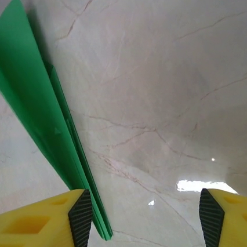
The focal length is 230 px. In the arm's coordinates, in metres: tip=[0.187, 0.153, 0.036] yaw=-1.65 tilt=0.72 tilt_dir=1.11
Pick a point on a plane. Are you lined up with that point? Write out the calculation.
Plane: pixel (31, 105)
Going straight down, the gripper lands at: (181, 174)
Error right in the picture ≈ -0.134 m
Error up in the picture ≈ 0.023 m
Picture right, in the arm's axes = (cos(yaw), sin(yaw)) = (cos(-1.65), sin(-1.65)) = (-0.079, -0.997)
Picture up, in the arm's axes = (-sin(yaw), cos(yaw)) = (0.997, -0.079)
Move = error right * picture right + error up * picture up = -0.134 * (-0.079, -0.997) + 0.023 * (0.997, -0.079) = (0.034, 0.132) m
Goal = tip + move = (0.187, 0.153) + (0.034, 0.132) = (0.221, 0.285) m
Distance to move = sqrt(0.034^2 + 0.132^2) = 0.136 m
Lined up (within 0.02 m)? 0.136 >= 0.02, so no
